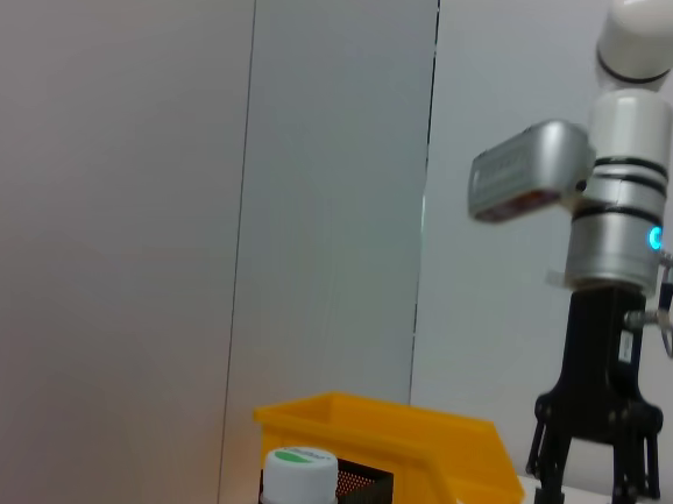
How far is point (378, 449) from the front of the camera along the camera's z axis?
58.7cm

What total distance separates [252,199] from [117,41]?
0.208 meters

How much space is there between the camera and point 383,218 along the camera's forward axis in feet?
3.109

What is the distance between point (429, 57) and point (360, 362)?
453 millimetres

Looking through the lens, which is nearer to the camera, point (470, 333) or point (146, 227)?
point (146, 227)

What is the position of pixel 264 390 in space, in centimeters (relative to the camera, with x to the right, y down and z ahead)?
(-7.6, 14.8, 75.7)

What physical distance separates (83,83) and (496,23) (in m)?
0.646

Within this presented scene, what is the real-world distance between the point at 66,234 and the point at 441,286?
0.605 meters

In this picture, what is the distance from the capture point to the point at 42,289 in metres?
0.530

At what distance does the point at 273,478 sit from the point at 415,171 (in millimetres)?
760

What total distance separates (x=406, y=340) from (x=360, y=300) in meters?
0.151

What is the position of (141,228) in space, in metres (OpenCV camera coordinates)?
(-0.166, -0.020, 0.604)

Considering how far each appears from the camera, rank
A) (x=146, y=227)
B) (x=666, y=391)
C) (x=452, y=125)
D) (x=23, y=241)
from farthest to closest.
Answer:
(x=452, y=125)
(x=666, y=391)
(x=146, y=227)
(x=23, y=241)

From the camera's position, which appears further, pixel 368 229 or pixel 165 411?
pixel 368 229

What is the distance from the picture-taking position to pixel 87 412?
1.870 ft

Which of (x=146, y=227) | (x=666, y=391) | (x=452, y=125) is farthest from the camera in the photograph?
(x=452, y=125)

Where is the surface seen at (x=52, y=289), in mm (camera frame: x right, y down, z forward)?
(-213, 28, 537)

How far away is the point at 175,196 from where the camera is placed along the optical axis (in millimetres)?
634

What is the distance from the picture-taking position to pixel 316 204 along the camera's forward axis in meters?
0.817

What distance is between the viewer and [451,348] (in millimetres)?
1019

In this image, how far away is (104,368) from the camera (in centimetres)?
58.1

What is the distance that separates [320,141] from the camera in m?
0.817
